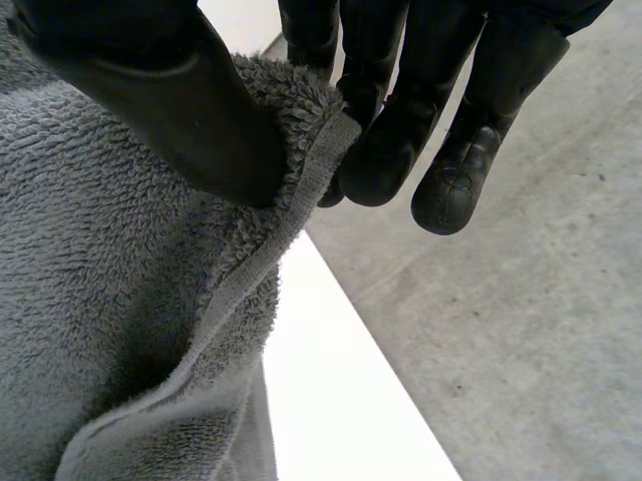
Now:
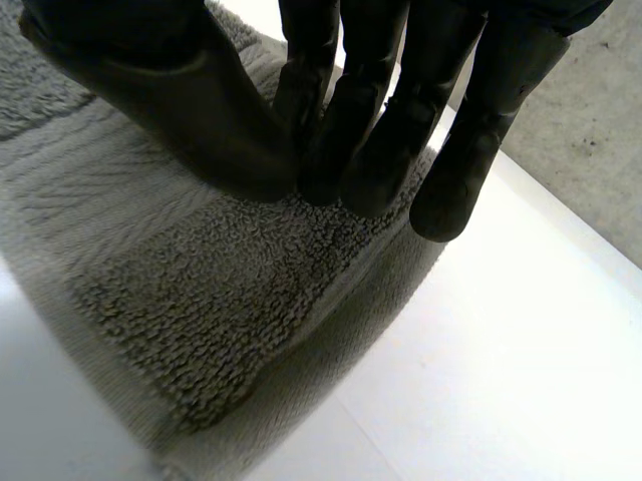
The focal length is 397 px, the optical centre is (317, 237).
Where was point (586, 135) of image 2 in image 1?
[455, 379]
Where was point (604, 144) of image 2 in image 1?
[467, 391]
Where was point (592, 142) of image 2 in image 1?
[458, 386]
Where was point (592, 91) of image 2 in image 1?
[463, 345]
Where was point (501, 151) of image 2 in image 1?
[390, 369]
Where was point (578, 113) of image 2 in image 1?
[452, 359]
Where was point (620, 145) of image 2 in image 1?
[477, 396]
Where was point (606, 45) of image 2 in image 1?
[476, 314]
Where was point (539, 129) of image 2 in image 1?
[422, 361]
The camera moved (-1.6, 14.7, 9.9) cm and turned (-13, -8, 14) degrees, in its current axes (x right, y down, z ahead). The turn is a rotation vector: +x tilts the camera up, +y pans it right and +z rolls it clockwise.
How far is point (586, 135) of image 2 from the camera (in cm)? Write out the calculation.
Match in image 1: (455, 379)
Lens distortion: small
With the camera's turn undone = (455, 379) rotated by (13, 8, -14) degrees = (533, 246)
Parallax in y = 246 − 135 = 111 px
Pixels from centre = 246 − 237 = 9 px
Depth = (focal length × move down − pixels from centre × move ahead) ÷ parallax = (397 × 14.7 − 9 × 9.9) ÷ 111 = (5835.9 − 89.1) ÷ 111 = 5746.8 ÷ 111 = 51.8 cm
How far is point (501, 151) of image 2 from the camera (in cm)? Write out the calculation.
Match in image 1: (390, 369)
Lens distortion: small
With the camera's turn undone = (390, 369) rotated by (13, 8, -14) degrees = (464, 251)
Parallax in y = 251 − 151 = 100 px
Pixels from centre = 251 − 237 = 14 px
Depth = (focal length × move down − pixels from centre × move ahead) ÷ parallax = (397 × 14.7 − 14 × 9.9) ÷ 100 = (5835.9 − 138.6) ÷ 100 = 5697.3 ÷ 100 = 57.0 cm
